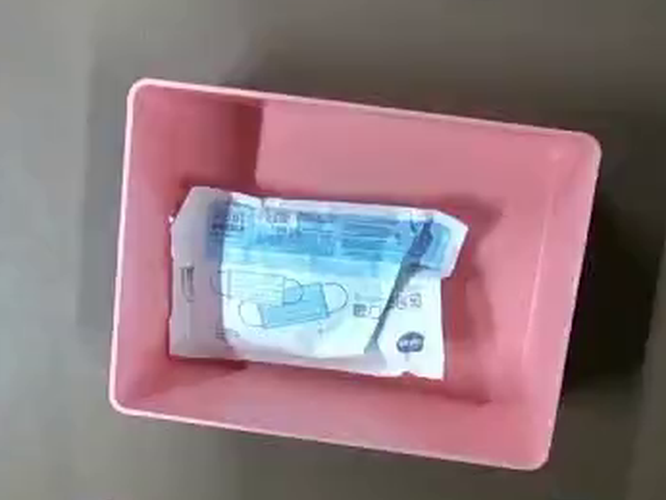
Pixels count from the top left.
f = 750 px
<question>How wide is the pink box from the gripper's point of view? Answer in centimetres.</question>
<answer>The pink box: about 32.4 centimetres.</answer>
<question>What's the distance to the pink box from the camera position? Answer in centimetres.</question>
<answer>I'd say 60.1 centimetres.</answer>
